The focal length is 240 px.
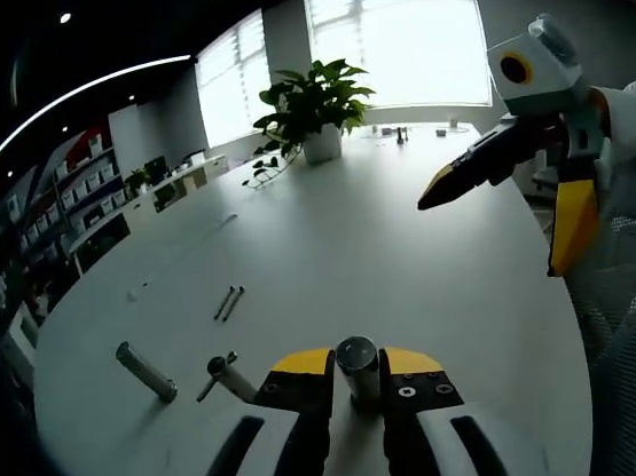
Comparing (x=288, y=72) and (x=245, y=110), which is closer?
(x=288, y=72)

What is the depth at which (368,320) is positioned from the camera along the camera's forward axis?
0.195 m

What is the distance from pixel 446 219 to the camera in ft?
1.007

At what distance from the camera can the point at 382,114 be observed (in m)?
2.062

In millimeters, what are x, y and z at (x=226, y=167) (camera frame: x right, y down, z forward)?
(-1239, -929, 2978)

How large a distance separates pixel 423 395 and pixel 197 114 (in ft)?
15.201

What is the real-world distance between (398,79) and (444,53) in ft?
1.721

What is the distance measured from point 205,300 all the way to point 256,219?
8.92 inches

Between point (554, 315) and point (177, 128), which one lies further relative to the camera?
point (177, 128)

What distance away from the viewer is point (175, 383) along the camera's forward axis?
170mm

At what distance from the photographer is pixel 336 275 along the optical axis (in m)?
0.261

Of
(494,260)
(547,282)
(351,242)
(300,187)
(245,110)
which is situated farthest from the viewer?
(245,110)

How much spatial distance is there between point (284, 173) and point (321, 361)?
0.743 meters

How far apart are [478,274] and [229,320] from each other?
0.261m

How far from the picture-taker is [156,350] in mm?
211

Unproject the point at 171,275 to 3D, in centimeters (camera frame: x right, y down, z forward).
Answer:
(-25.2, 6.0, 35.5)

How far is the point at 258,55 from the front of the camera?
2.406 m

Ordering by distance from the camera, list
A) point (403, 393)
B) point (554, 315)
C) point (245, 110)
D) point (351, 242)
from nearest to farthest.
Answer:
point (403, 393) < point (554, 315) < point (351, 242) < point (245, 110)

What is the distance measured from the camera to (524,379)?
0.099m

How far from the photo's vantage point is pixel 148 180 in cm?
254.5

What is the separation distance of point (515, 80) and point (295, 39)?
9.384 ft

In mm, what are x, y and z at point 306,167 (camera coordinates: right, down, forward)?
(-41, -233, 782)
